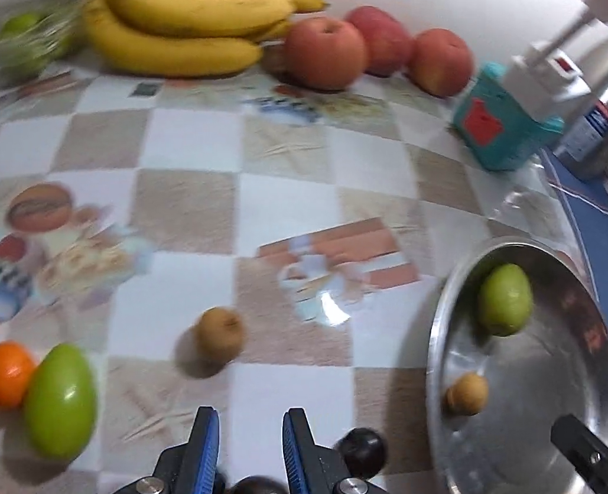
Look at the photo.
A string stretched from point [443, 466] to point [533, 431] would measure 5 in.
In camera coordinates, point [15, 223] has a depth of 7 in.
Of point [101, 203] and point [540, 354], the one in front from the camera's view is point [101, 203].
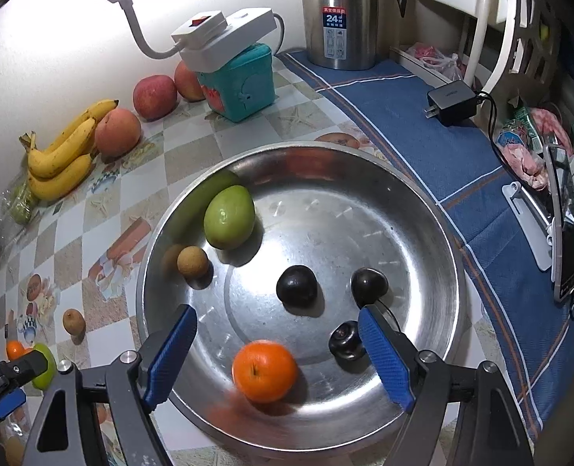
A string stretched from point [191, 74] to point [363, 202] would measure 11 in.
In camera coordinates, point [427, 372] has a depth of 2 in.
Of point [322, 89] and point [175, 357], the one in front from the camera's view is point [175, 357].
